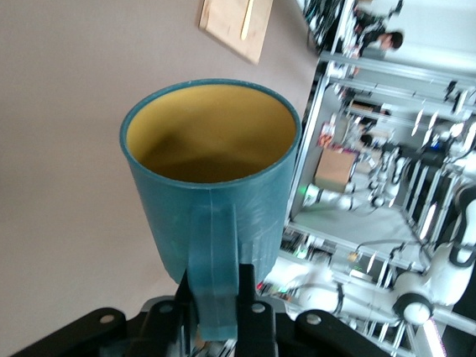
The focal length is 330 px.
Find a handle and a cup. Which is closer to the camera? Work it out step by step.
Handle: pixel (212, 264), depth ≈ 11.1 cm
Cup: pixel (208, 144), depth ≈ 18.9 cm
Depths: 11.1 < 18.9
Answer: handle
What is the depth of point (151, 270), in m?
0.710
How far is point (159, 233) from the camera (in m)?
0.148
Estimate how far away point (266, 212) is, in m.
0.137
